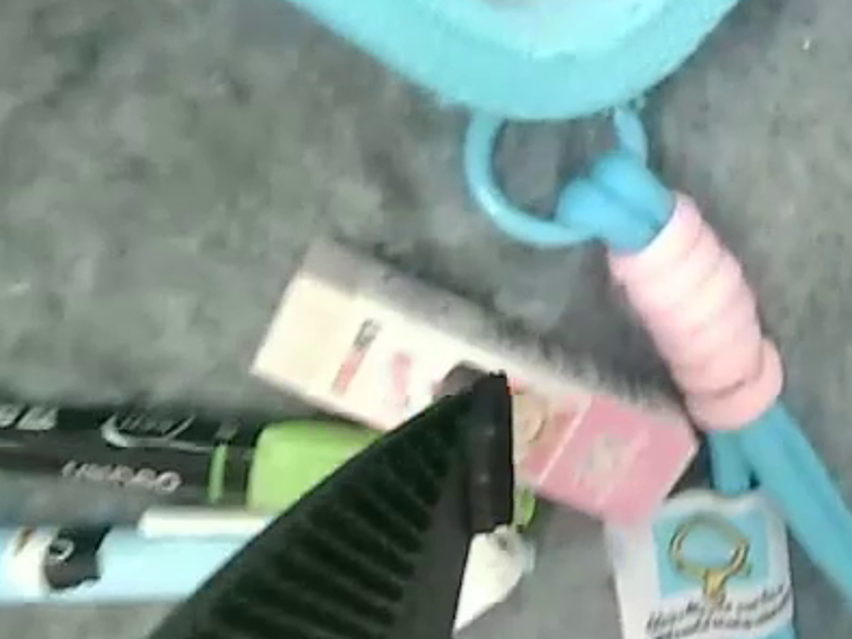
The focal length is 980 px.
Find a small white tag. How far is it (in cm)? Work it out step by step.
Location: (704, 568)
Edges: (616, 590), (788, 556)
Size in pixels = sqrt((788 - 616)^2 + (590 - 556)^2) = 175 px
True size ≈ 3.0 cm
Depth = focal length * true size / size in pixels = 980 * 3.0 / 175 = 16.8 cm
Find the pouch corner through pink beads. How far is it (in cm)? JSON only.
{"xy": [695, 301], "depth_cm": 14.1}
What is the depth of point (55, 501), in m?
0.152
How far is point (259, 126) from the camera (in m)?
0.134
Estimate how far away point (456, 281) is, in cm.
14.6
